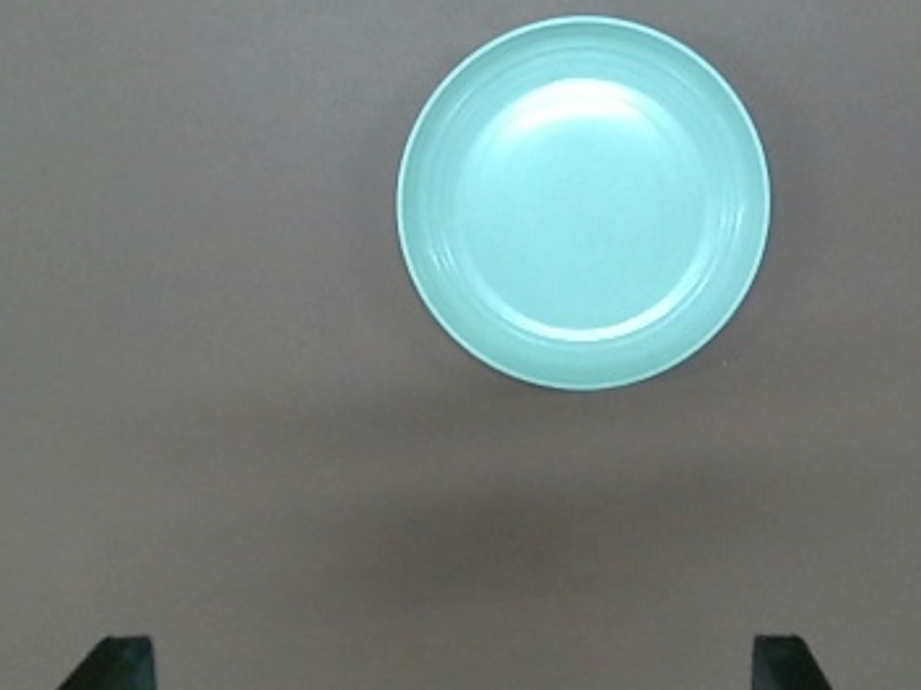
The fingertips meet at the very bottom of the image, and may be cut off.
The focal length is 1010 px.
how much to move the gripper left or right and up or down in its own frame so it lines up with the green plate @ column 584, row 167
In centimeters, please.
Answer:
Shift 4.4 centimeters right and 8.7 centimeters up.
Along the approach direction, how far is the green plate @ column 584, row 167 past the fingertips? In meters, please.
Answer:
0.398 meters ahead.
